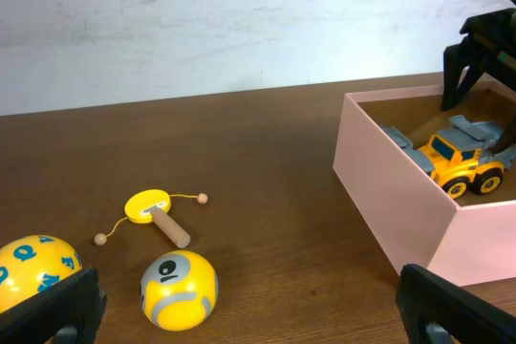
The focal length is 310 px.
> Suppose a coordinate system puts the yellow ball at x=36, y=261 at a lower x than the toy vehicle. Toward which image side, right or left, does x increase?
right
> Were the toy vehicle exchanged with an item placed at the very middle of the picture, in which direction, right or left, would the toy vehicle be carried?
left
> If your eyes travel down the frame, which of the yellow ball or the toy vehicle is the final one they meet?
the yellow ball
